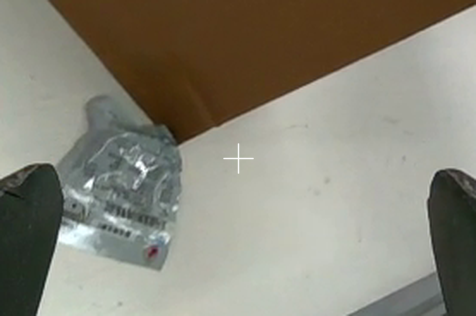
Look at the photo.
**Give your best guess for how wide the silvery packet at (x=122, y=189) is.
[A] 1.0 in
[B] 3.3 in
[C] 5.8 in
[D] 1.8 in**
[B] 3.3 in

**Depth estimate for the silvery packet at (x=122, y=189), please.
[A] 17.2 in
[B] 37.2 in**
[A] 17.2 in

